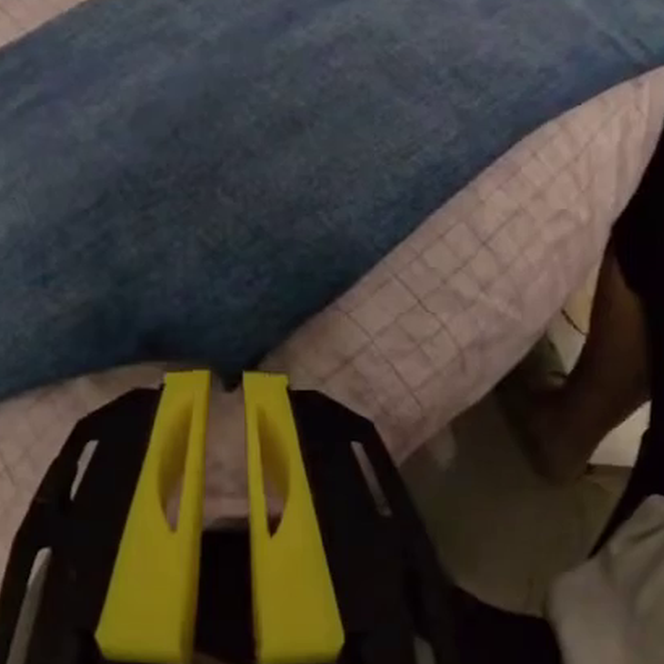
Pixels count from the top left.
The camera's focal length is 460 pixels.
What depth does the camera see the blue jeans at pixel (219, 122) at? -> 34.5 centimetres
distance from camera to the point at (392, 292)? -> 32.8 centimetres
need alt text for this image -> Yellow-fingered gripper at the edge of blue denim on a checked cloth.
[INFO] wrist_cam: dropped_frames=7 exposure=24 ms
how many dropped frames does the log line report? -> It reports 7 dropped frames.
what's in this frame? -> A black gripper with yellow fingers is held up to blue denim lying on a pale pink checked cloth, with part of a person at the right edge.
Is distance camera to the pink checked bedspread at pixel (478, 300) smaller than 50 centimetres? -> yes
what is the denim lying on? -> It's on top of a pale pink cloth with a grid pattern.
